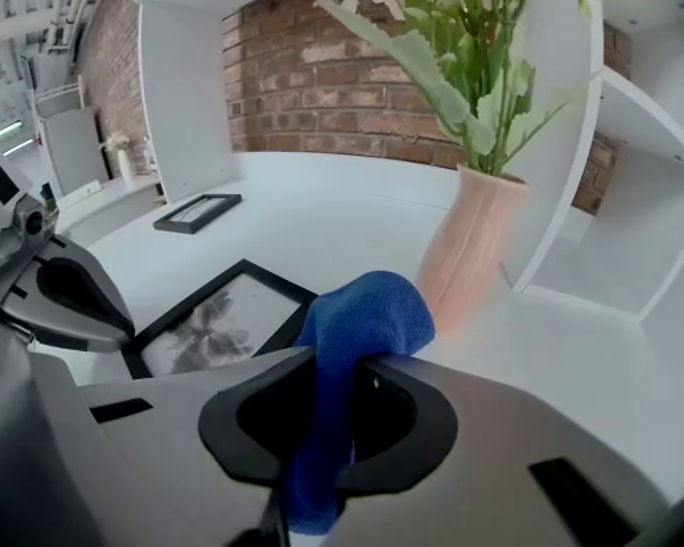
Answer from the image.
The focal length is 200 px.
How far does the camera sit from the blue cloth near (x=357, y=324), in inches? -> roughly 3.9 in
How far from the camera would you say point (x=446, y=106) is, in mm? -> roughly 59 mm
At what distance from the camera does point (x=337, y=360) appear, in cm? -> roughly 9.2 cm
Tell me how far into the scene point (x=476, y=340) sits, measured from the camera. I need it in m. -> roughly 0.157 m
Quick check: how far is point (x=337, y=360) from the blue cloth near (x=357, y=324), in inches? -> roughly 0.8 in
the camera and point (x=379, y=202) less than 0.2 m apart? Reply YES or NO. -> NO
